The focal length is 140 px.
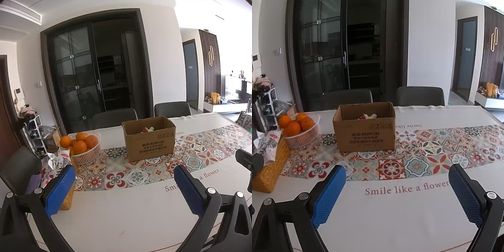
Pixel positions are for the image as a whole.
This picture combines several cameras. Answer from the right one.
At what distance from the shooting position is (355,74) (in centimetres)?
276.8

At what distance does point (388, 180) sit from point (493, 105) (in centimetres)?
289.1

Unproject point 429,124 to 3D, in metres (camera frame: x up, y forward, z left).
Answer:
(0.008, 0.743, -0.276)

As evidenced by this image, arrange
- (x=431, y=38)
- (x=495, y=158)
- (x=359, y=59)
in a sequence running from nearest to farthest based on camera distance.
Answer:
(x=495, y=158)
(x=431, y=38)
(x=359, y=59)

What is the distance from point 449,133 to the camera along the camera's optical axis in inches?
25.79

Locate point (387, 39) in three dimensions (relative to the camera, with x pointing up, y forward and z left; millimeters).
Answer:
(1121, 1608, -92)

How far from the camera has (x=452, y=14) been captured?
1176 mm

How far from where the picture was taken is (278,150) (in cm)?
49.0

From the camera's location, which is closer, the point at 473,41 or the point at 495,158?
the point at 495,158

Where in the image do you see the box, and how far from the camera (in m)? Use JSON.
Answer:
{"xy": [366, 131], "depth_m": 0.532}

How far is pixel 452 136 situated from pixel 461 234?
481mm

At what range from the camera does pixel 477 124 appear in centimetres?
70.8

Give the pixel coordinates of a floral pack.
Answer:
(271, 147)

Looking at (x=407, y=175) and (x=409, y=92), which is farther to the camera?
(x=409, y=92)

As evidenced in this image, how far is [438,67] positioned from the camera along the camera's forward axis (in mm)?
1572

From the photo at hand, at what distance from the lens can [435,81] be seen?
65.50 inches

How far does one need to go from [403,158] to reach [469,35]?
372.0 cm

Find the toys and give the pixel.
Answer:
(367, 117)

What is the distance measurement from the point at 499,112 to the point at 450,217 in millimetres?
3174

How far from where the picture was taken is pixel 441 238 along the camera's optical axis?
0.26 meters
